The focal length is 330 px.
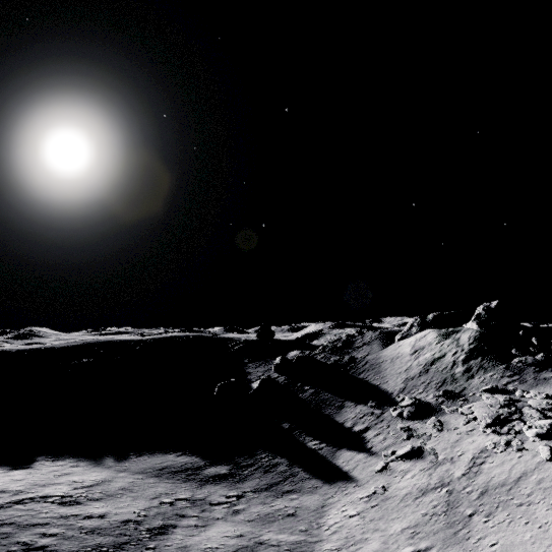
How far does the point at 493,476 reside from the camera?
17.1 meters

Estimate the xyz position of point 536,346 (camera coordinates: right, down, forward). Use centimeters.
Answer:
(2388, 663, 2853)

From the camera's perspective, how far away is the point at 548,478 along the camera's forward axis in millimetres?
15487

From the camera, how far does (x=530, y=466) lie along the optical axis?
16.7 m

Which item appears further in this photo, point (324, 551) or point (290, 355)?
point (290, 355)

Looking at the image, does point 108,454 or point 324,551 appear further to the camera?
point 108,454

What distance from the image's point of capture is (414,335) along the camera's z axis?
39674mm

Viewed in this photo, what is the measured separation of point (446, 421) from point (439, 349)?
1146 centimetres

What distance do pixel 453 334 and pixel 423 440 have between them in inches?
669

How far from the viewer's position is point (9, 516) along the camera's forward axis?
18.5 metres

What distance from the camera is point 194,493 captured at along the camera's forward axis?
2162 centimetres

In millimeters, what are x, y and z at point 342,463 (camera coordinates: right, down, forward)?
(4811, 13460, 23332)

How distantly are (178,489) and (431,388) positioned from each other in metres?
21.5

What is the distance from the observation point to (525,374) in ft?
82.5

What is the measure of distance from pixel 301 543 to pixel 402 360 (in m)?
22.5

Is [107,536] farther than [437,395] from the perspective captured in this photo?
No

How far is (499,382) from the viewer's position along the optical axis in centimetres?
2536

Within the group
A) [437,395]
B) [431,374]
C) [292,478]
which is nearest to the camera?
[292,478]

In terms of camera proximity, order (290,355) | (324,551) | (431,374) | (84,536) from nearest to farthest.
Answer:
(324,551)
(84,536)
(431,374)
(290,355)

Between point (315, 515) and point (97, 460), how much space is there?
59.2 ft

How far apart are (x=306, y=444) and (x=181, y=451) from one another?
10378 mm

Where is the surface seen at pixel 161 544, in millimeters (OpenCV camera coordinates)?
(-5474, 13108, 16577)

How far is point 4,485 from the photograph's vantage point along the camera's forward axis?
22.3 meters
